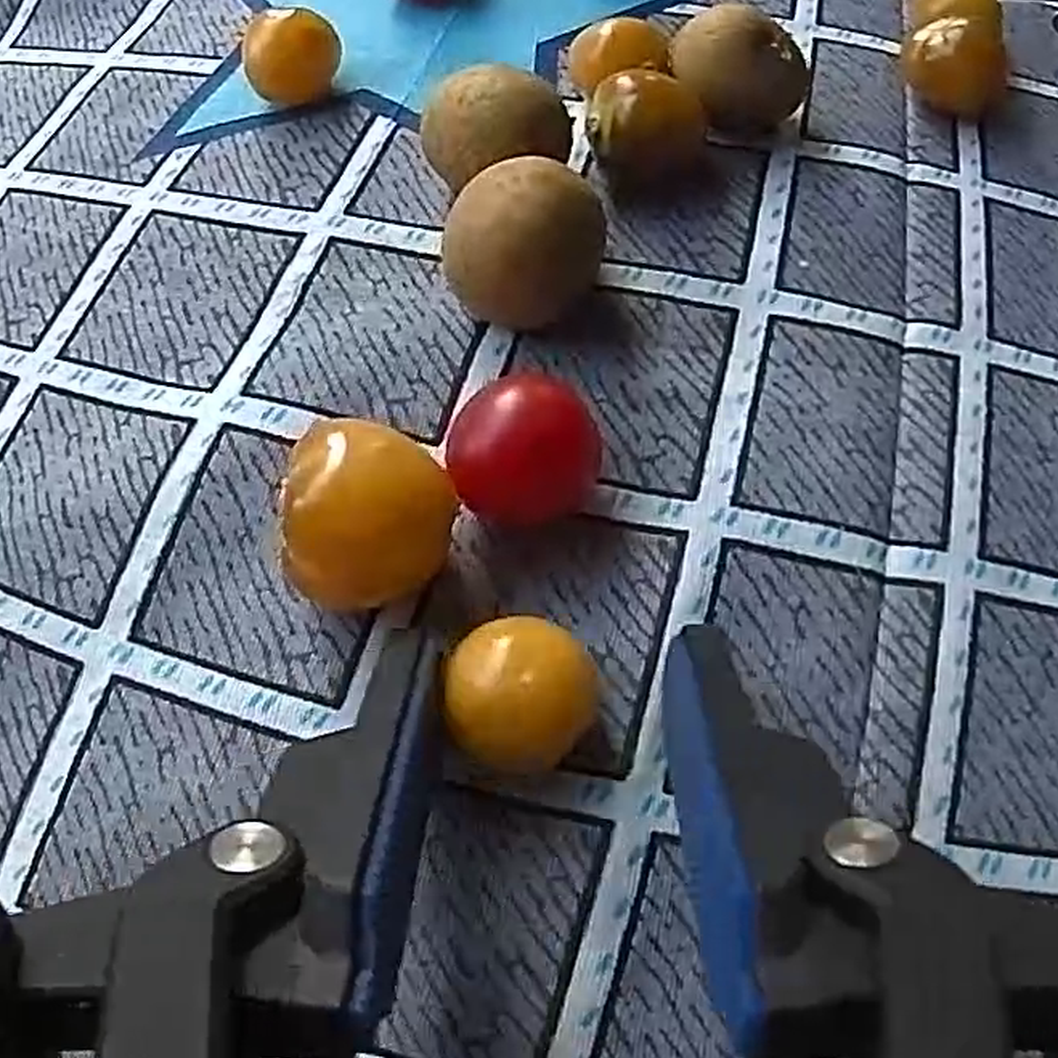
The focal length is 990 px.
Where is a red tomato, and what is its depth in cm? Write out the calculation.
Location: (522, 442)
Edge pixels: (450, 473), (595, 425)
Size in pixels = √((595 - 450)² + (473 - 425)²) = 153 px
Actual size ≈ 2.0 cm
Depth = focal length × actual size / size in pixels = 990 × 2.0 / 153 = 12.9 cm
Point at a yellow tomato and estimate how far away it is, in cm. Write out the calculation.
Location: (362, 501)
Edge pixels: (344, 610), (383, 425)
Size in pixels = √((383 - 344)² + (610 - 425)²) = 189 px
Actual size ≈ 2.5 cm
Depth = focal length × actual size / size in pixels = 990 × 2.5 / 189 = 13.1 cm
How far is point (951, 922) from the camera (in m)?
0.066
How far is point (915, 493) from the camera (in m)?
0.142
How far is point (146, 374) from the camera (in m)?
0.157
